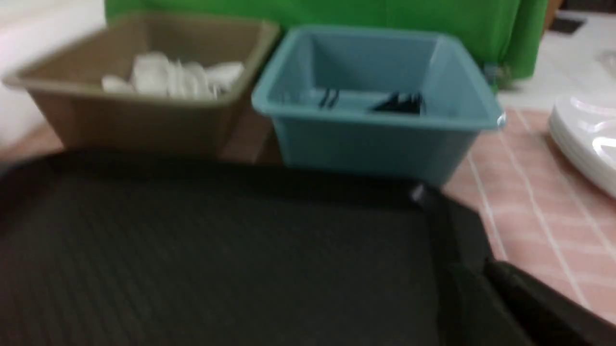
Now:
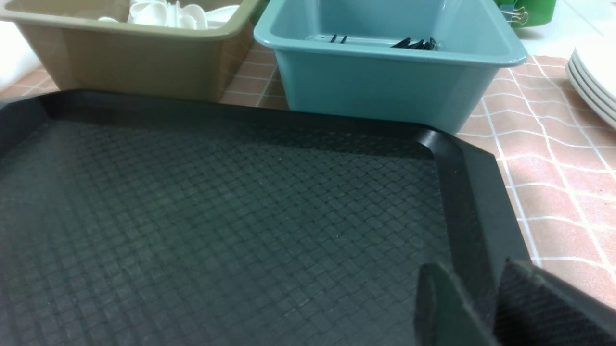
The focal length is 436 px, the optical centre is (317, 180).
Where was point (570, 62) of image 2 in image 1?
[550, 118]
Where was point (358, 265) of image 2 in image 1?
[351, 318]
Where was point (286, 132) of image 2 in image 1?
[281, 187]
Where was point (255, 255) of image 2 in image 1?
[251, 309]
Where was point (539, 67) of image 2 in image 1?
[522, 120]
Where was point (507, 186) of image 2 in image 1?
[492, 239]
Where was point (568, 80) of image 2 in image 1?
[549, 134]
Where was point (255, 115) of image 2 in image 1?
[252, 170]
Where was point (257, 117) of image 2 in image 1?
[254, 172]
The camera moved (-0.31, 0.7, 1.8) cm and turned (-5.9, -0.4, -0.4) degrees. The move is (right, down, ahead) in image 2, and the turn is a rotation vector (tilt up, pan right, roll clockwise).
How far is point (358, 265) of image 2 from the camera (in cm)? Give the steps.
In image 1: (351, 318)
Lens distortion: small
With the camera's turn undone = (351, 318) rotated by (5.9, 0.4, 0.4) degrees = (352, 270)
Shift in x = 352 − 358 = -6 px, too small to triangulate
Estimated depth ≈ 29.8 cm
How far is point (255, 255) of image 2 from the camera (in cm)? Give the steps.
In image 1: (251, 309)
Lens distortion: small
With the camera's turn undone = (251, 309) rotated by (5.9, 0.4, 0.4) degrees = (255, 261)
Shift in y = 261 − 255 = 6 px, too small to triangulate
Estimated depth ≈ 30.0 cm
